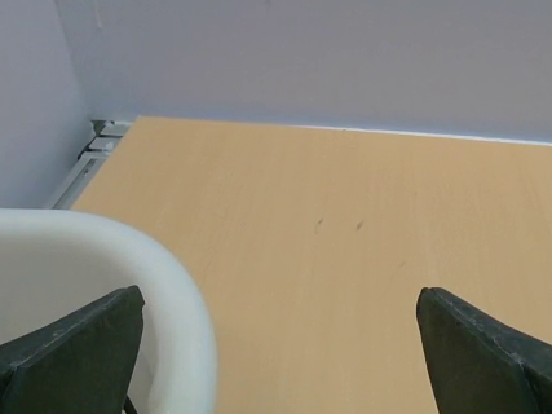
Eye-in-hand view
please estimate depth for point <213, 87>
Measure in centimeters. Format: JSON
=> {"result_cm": 55.8}
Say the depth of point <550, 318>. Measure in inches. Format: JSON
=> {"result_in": 13.1}
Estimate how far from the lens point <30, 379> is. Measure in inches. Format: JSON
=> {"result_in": 3.5}
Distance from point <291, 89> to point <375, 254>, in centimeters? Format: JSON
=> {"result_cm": 23.1}
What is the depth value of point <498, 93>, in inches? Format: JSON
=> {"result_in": 20.0}
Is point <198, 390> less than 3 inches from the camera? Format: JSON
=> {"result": false}
